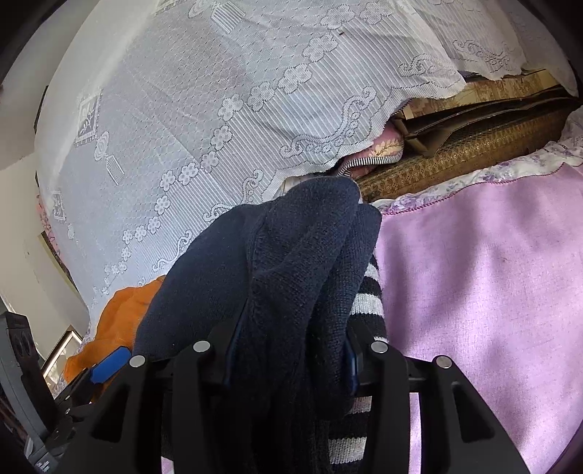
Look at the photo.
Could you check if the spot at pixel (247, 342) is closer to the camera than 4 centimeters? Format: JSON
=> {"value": false}
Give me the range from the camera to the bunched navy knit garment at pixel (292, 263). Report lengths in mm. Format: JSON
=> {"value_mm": 102}
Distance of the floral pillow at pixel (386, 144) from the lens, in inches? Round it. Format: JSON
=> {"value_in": 12}
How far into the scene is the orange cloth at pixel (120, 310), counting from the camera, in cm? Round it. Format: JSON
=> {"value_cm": 25}
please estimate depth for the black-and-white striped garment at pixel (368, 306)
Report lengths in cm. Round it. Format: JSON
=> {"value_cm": 11}
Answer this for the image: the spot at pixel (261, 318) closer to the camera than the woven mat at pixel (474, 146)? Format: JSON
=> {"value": true}
